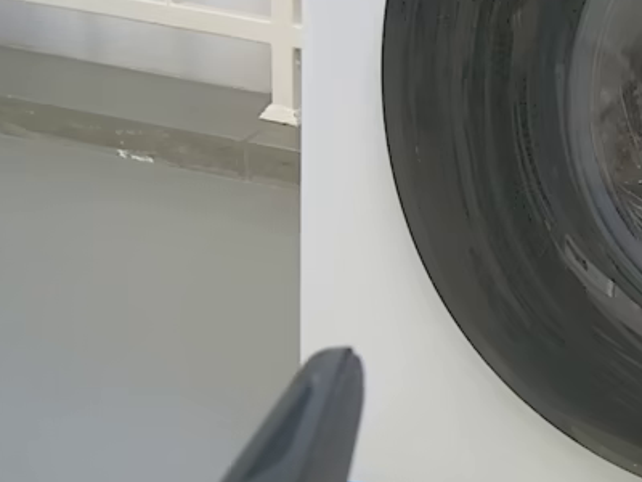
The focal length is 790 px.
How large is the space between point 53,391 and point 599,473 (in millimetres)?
531

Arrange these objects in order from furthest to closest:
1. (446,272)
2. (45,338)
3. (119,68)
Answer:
(119,68) > (45,338) > (446,272)

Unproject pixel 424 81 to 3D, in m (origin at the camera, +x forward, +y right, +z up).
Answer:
(0.370, 0.048, 0.075)

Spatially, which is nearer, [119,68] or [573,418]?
[573,418]

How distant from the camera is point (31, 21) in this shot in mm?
1339

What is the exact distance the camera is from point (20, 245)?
1029 mm

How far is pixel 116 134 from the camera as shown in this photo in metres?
1.225

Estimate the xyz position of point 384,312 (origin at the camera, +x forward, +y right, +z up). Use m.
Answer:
(0.468, 0.038, -0.042)

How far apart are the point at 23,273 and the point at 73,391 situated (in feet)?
0.714

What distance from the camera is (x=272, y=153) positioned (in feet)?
3.788

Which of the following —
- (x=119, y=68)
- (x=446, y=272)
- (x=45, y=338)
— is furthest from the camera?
(x=119, y=68)

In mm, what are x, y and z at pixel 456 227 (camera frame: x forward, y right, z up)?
(399, 68, 6)

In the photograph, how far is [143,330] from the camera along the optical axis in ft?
2.920

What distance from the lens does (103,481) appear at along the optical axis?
27.90 inches

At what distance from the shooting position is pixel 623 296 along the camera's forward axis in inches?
16.34

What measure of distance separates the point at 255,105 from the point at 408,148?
888mm

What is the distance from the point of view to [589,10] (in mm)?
371

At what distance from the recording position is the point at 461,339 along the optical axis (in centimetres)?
46.0

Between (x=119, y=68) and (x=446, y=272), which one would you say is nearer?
(x=446, y=272)

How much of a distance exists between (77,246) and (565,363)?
2.417ft

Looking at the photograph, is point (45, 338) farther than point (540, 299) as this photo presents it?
Yes

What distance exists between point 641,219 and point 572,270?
2.16 inches

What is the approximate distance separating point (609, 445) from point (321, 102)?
25.0 centimetres
